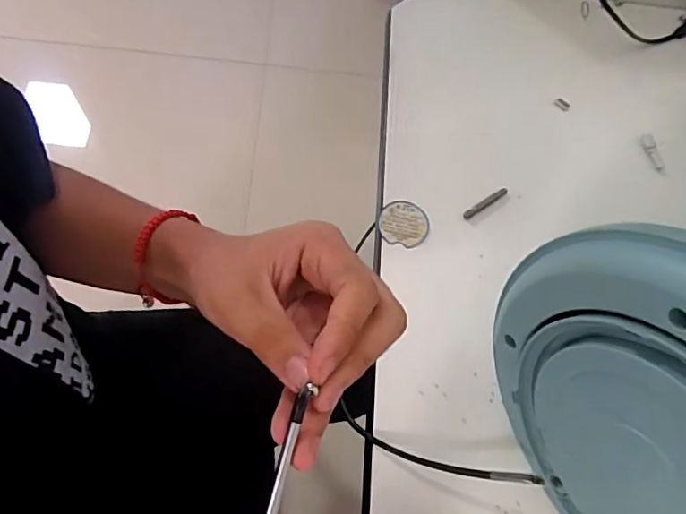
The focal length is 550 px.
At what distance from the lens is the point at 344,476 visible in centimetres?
103.8

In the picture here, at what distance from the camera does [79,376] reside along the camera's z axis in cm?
41.9

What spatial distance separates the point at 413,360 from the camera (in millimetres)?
425

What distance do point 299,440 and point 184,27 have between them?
7.044ft

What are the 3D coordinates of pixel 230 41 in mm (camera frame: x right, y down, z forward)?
(-422, -809, 2067)

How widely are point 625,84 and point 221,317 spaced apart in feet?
1.635

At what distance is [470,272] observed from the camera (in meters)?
0.459

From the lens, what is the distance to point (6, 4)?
180.9 cm

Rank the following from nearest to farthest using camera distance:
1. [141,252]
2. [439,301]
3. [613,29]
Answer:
[141,252]
[439,301]
[613,29]

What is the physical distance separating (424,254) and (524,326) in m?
0.144

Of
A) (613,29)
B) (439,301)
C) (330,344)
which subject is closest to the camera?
(330,344)

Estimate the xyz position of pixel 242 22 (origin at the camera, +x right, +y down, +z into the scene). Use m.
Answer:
(-0.374, -0.869, 2.041)

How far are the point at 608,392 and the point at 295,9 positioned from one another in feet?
6.482

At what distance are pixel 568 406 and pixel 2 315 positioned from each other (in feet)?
1.110

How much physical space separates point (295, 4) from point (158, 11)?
0.492 m

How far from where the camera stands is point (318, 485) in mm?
1042

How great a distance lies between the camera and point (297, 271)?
274 mm

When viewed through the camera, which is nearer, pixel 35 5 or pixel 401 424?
pixel 401 424

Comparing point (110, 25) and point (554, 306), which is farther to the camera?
point (110, 25)

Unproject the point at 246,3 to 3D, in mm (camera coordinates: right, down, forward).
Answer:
(-351, -925, 2004)

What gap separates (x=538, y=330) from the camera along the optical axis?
31.8 centimetres

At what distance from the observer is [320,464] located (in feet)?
3.414

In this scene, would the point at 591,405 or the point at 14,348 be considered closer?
the point at 591,405
